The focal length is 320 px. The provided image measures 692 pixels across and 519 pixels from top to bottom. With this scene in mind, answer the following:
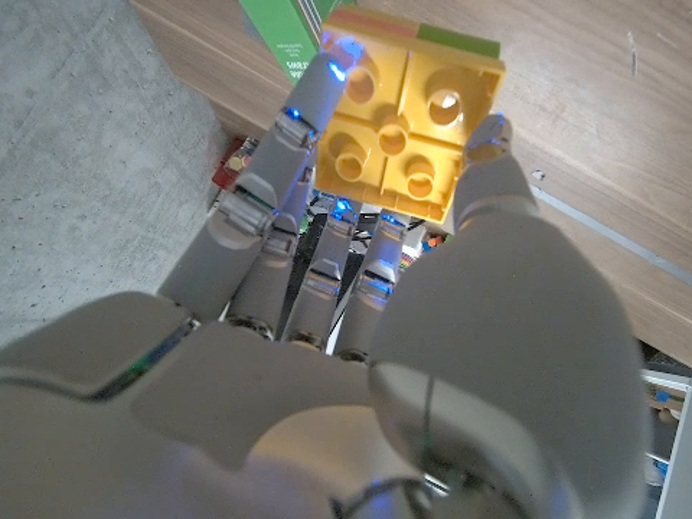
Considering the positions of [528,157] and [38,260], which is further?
[38,260]

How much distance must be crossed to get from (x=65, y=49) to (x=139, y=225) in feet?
1.282

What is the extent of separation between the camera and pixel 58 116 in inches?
19.77

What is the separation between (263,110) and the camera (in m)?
0.612

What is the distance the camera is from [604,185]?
361mm

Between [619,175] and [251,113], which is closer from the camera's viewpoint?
[619,175]

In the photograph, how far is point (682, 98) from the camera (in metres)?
0.246

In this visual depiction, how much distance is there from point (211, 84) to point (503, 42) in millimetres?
533

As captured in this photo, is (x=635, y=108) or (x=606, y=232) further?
(x=606, y=232)

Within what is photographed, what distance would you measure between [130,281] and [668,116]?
1044mm

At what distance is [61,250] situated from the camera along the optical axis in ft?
2.020

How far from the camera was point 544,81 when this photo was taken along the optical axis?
0.957ft

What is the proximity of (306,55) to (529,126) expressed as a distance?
9.61 inches

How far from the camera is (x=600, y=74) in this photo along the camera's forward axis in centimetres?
26.2

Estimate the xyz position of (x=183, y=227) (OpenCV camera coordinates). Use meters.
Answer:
(-0.486, -0.089, 0.992)

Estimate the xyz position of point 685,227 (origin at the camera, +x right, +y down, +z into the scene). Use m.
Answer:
(0.396, -0.035, 0.353)

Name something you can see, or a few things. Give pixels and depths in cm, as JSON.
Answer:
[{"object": "legos", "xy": [408, 118], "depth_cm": 12.9}]

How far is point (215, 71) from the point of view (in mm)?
570
